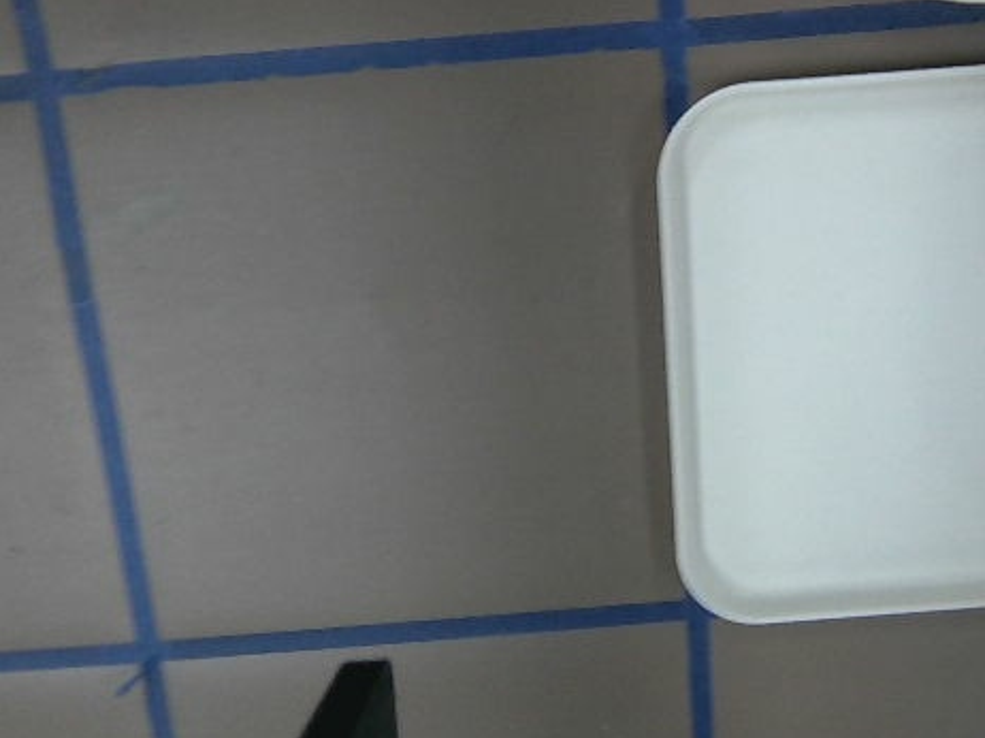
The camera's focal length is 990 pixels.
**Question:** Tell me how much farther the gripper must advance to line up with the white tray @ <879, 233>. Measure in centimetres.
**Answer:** 24 centimetres

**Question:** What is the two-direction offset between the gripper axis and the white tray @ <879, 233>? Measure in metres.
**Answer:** 0.09 metres right, 0.07 metres up

